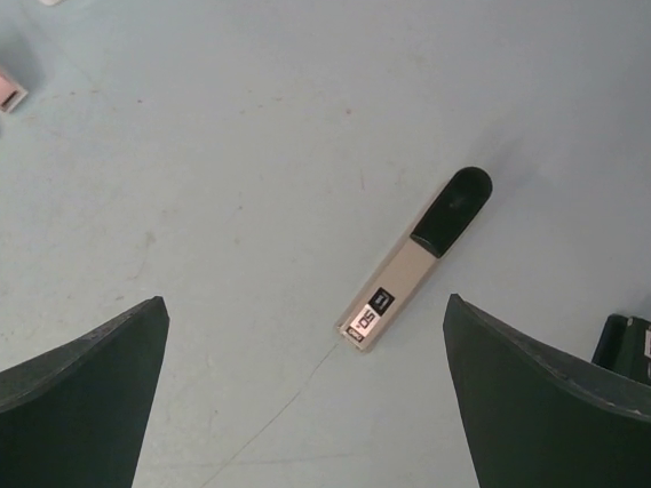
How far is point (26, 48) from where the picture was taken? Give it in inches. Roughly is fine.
The z-distance from the camera to point (26, 48) is 16 inches.
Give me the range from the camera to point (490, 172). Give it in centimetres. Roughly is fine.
The distance from the camera to point (490, 172) is 39 centimetres.
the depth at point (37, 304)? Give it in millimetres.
Point (37, 304) appears at a camera distance of 384 millimetres.
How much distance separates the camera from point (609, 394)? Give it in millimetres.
The depth of point (609, 394) is 79 millimetres.
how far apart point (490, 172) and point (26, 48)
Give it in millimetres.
Going straight from point (490, 172) to point (26, 48) covers 404 millimetres.
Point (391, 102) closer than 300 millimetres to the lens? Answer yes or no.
No.
